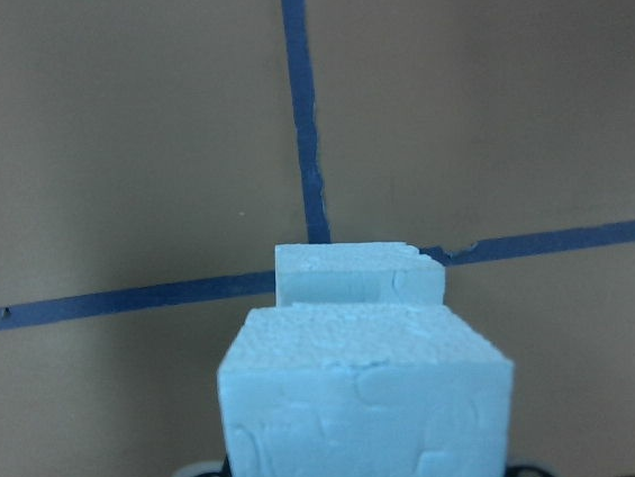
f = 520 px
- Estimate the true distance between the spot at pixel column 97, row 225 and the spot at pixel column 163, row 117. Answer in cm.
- roughly 5.4cm
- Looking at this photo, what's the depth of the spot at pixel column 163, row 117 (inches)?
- I'd say 8.6in.
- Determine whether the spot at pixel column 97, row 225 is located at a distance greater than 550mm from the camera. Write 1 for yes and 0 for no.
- 0
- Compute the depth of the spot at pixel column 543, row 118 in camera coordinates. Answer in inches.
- 9.0in, roughly.
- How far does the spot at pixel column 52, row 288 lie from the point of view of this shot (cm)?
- Close to 22.4cm.
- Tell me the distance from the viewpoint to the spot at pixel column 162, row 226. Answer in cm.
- It's 22.4cm away.
